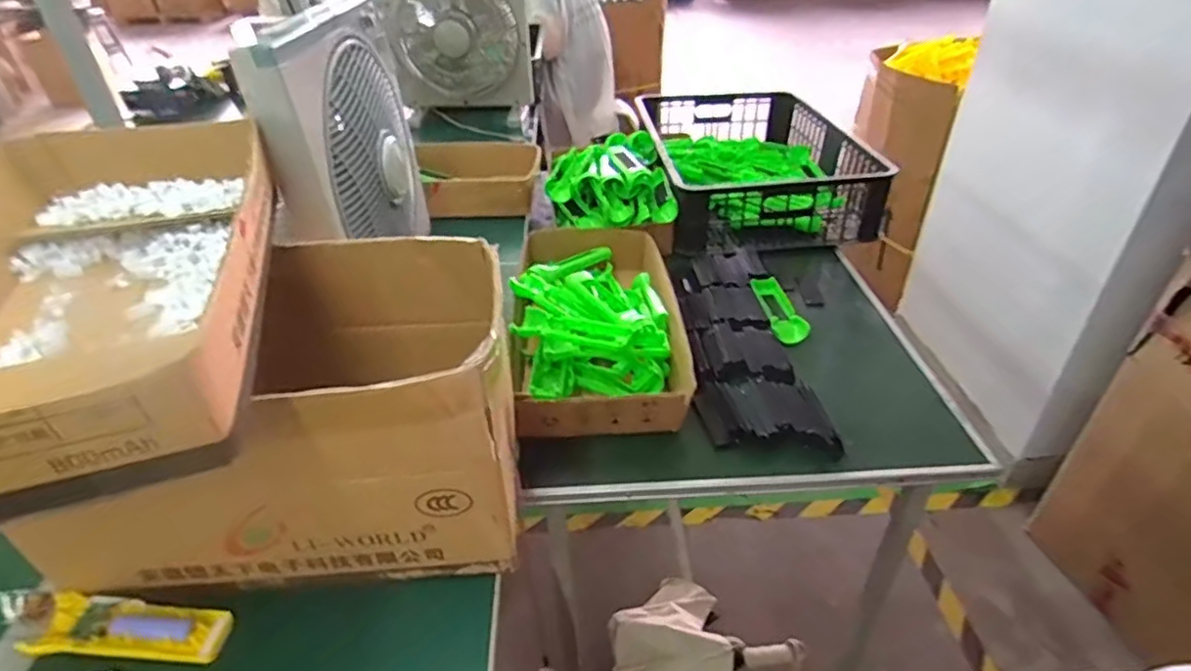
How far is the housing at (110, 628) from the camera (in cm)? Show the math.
Opposite edges: (16, 642), (220, 651)
Physical size ≈ 17.8 cm
Size in the image = √((220 - 16)² + (651 - 642)²) = 204 px
Focal length ≈ 630 px
Distance from the camera = focal length × physical size / size in the image = 630 × 17.8 / 204 = 55.0 cm
